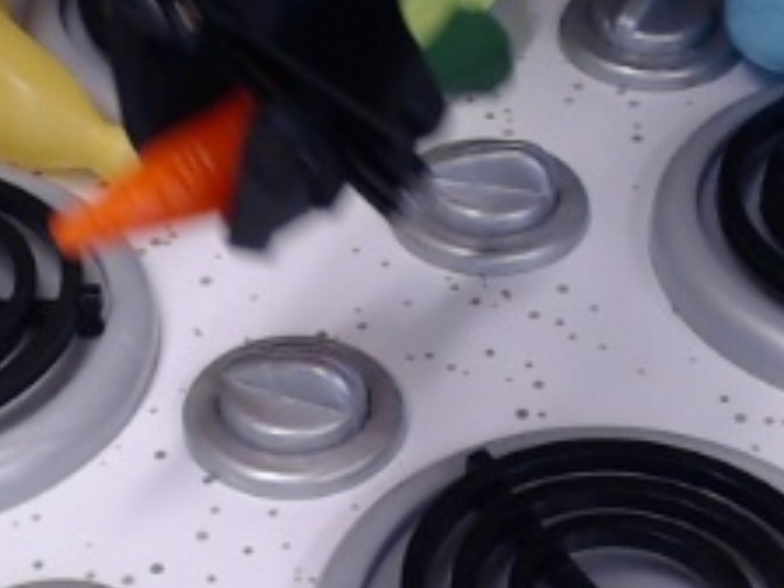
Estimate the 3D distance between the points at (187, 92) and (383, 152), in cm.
6.8
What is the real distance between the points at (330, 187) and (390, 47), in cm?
5.5
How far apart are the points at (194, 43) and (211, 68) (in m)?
0.014
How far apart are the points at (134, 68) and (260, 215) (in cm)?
4.2
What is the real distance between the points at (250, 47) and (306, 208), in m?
0.047
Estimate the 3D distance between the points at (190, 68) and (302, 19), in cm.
5.7
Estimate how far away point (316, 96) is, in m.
0.422
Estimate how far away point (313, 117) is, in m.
0.424
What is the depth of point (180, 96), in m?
0.473
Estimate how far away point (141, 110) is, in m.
0.465
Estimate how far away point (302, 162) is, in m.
0.430
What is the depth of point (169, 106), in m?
0.473
